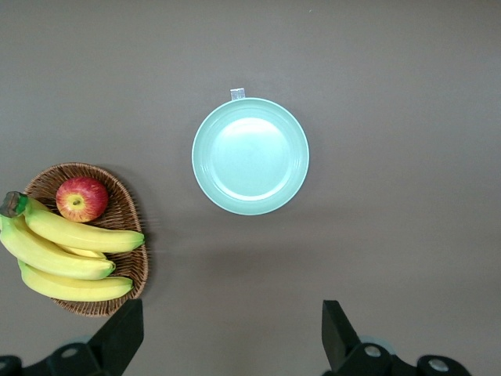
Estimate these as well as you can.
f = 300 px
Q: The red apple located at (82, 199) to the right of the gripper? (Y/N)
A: N
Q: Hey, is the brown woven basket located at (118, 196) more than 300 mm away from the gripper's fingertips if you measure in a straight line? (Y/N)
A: Y
